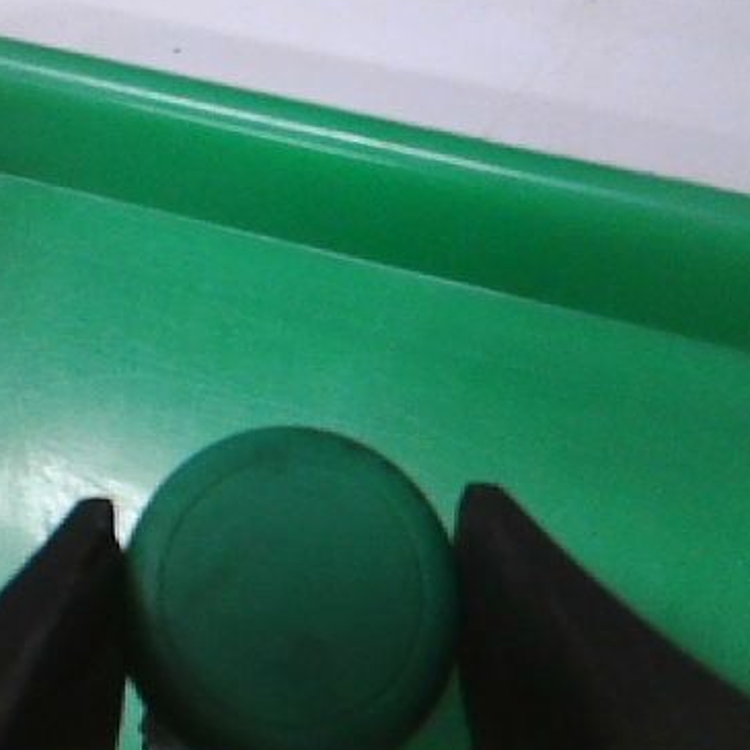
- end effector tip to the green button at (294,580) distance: 6 millimetres
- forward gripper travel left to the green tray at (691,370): 80 millimetres
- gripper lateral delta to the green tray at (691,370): right 75 millimetres
